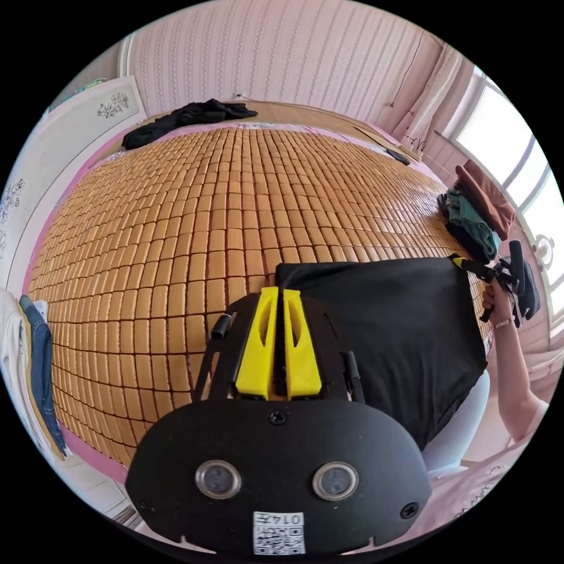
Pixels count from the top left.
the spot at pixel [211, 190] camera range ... 25.4 centimeters.
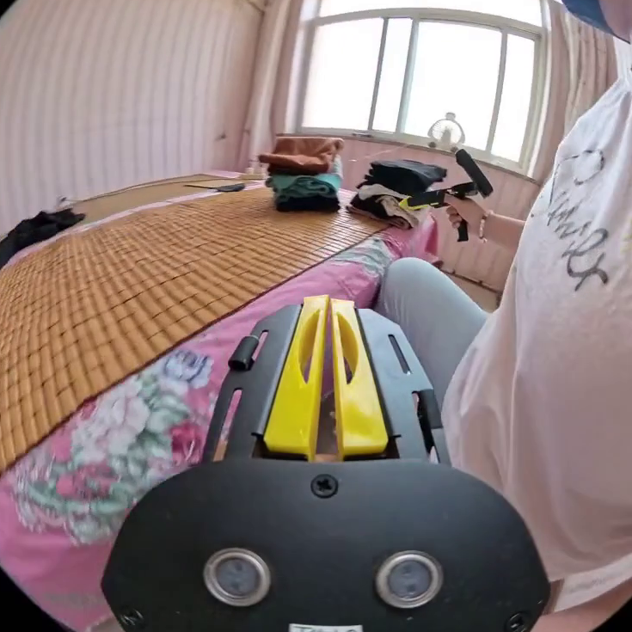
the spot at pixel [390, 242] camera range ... 69.0 centimeters.
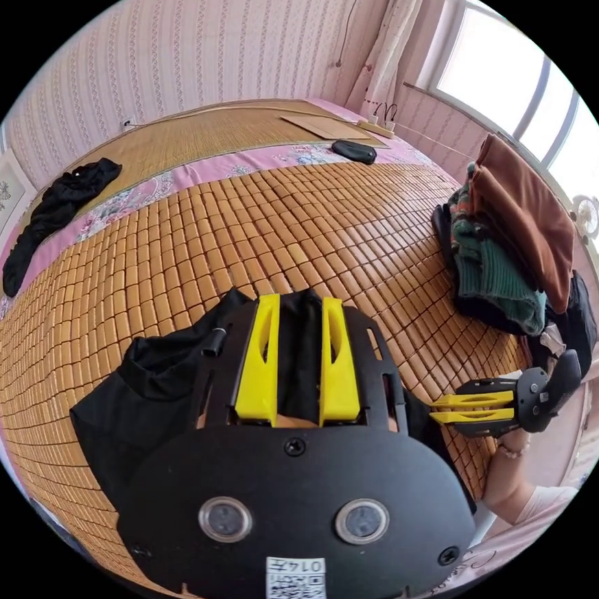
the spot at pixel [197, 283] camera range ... 25.2 centimeters.
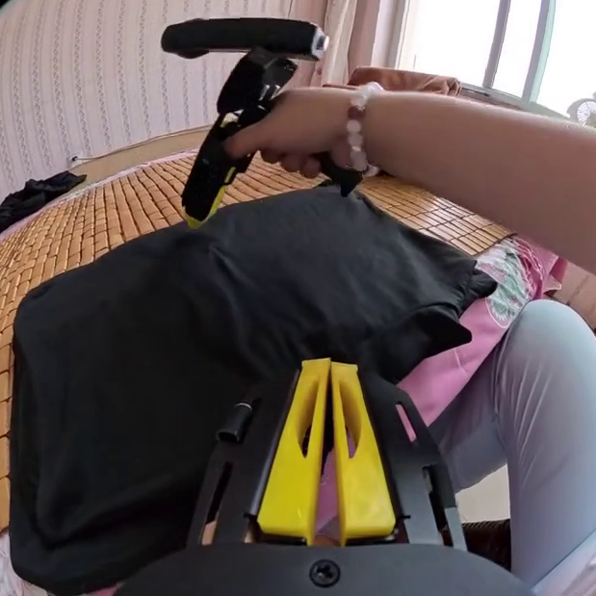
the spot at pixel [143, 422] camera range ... 14.4 centimeters.
